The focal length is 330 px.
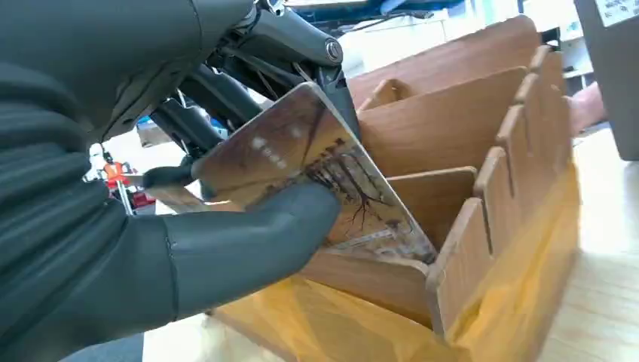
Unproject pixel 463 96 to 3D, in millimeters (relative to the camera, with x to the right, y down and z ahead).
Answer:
(73, -49, 173)

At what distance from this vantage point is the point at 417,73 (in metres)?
0.237

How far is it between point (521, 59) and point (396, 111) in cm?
7.5

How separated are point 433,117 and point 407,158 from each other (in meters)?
0.033

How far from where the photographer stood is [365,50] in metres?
0.517

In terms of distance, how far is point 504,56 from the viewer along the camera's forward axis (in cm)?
19.2

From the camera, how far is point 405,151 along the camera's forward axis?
0.686 feet

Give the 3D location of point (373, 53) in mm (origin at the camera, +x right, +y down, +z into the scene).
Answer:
(74, -215, 520)

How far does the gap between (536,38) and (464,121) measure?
61 mm

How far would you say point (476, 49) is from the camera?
0.203 metres

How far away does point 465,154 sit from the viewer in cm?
18.5

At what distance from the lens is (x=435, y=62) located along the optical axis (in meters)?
0.225

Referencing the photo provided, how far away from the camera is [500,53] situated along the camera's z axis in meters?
0.193
